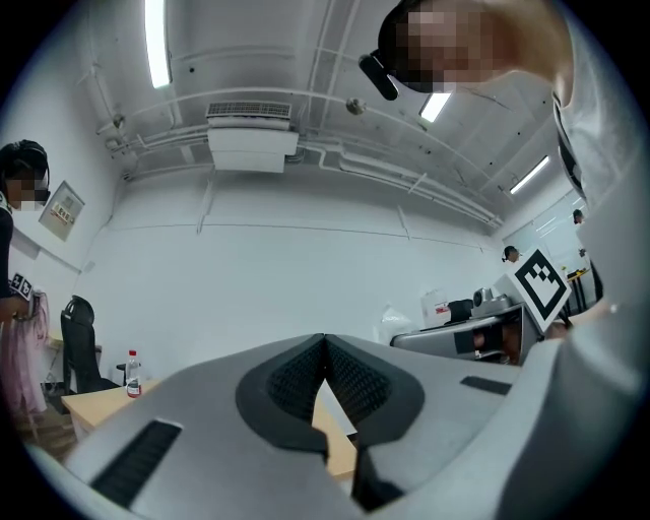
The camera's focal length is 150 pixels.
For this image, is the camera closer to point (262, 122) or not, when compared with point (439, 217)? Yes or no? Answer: Yes
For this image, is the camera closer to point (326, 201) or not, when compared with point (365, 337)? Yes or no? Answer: No
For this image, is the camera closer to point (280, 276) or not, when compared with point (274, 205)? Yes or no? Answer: Yes
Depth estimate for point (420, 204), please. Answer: 2.73 meters
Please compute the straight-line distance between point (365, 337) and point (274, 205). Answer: 1.80 meters
